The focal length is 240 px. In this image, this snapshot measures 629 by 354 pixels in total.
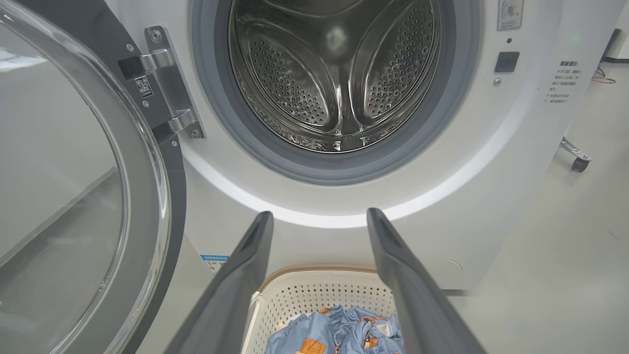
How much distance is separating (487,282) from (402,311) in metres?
0.633

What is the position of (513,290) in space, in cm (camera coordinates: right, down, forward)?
(44.6, 23.0, 52.6)

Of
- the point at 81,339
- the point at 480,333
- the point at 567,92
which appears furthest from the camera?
the point at 480,333

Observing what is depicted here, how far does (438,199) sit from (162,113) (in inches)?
15.75

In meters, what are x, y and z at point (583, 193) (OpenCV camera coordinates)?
(0.887, 0.019, 0.754)

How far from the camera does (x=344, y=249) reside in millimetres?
451

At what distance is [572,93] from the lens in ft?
0.871

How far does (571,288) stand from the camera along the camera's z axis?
511 millimetres

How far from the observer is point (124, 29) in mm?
241

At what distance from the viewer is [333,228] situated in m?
0.421

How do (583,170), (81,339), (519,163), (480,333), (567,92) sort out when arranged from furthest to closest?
(583,170) → (480,333) → (519,163) → (567,92) → (81,339)

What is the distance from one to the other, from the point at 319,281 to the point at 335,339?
10.0 cm

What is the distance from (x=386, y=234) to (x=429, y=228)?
359 millimetres

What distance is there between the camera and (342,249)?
1.480ft

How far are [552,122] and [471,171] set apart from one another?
0.349ft

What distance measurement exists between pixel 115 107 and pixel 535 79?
0.418 meters

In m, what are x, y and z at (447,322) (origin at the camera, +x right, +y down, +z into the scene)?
(0.034, 0.034, 0.060)

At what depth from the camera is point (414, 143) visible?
342 millimetres

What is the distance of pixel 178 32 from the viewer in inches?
11.33

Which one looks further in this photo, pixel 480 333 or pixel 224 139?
pixel 480 333

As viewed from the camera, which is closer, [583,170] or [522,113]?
[522,113]

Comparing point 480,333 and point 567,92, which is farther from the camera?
point 480,333

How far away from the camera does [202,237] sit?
474 mm
